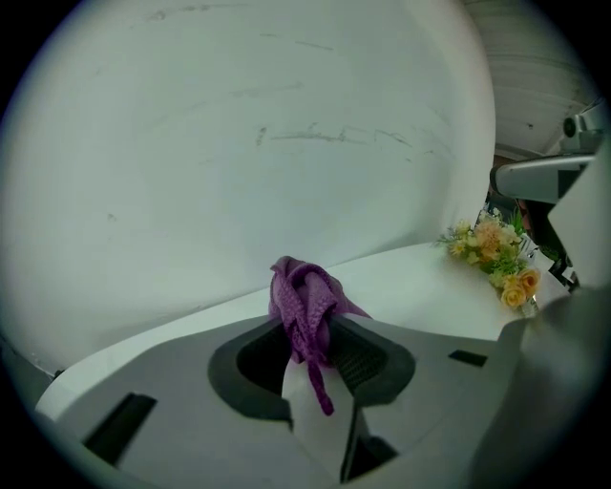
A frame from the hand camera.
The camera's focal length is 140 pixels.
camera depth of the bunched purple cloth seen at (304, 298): 0.09 metres
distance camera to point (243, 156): 0.10 metres
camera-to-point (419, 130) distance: 0.16 metres
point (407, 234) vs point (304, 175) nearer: point (304, 175)
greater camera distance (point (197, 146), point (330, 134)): point (330, 134)
